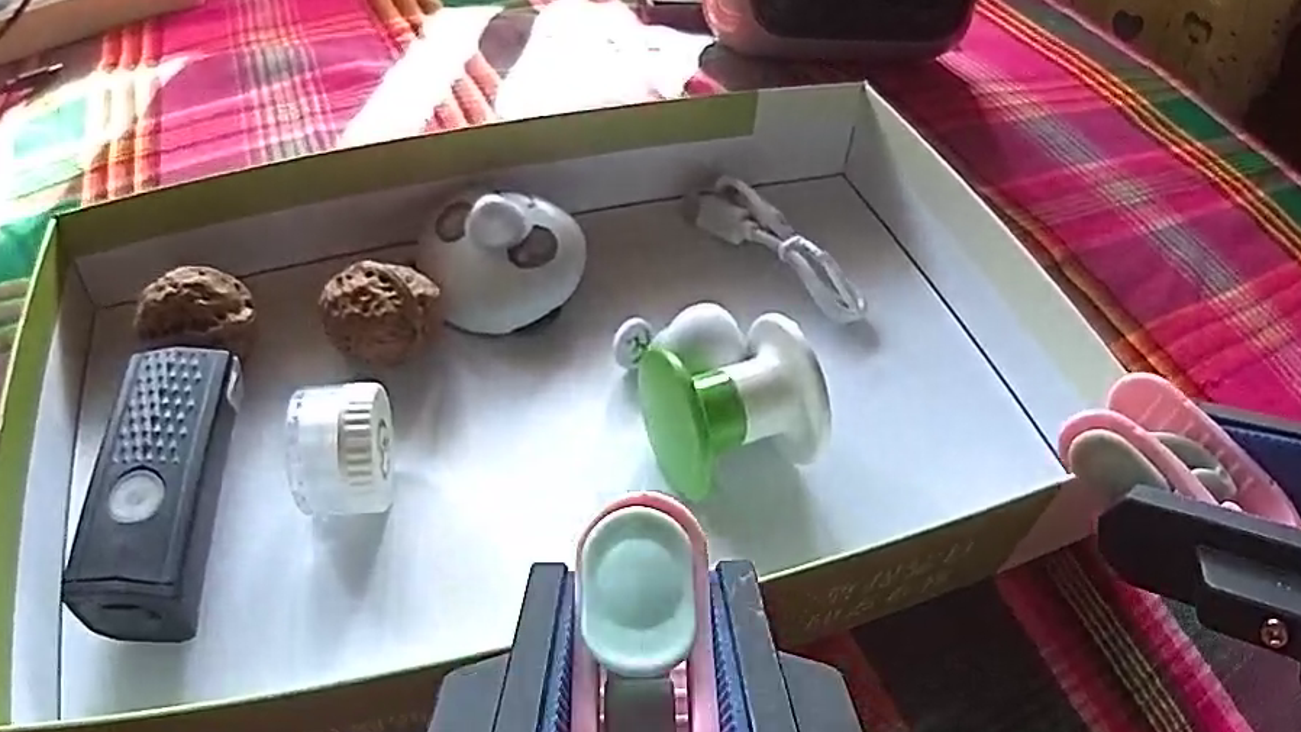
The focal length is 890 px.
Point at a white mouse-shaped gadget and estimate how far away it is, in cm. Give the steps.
Pixel: (506, 257)
Edges: (470, 191), (537, 322)
Apparent span = √((537 - 470)² + (322 - 191)²) = 147 px
True span ≈ 3.7 cm
Depth = focal length × true span / apparent span = 890 × 3.7 / 147 = 22.4 cm
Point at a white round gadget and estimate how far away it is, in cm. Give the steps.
Pixel: (336, 426)
Edges: (336, 384), (341, 515)
Apparent span = √((341 - 336)² + (515 - 384)²) = 131 px
True span ≈ 2.7 cm
Depth = focal length × true span / apparent span = 890 × 2.7 / 131 = 18.3 cm
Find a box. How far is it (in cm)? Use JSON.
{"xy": [329, 635], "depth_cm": 16.5}
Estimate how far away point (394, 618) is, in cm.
16.9
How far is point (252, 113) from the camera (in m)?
0.30
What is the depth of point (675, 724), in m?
0.10
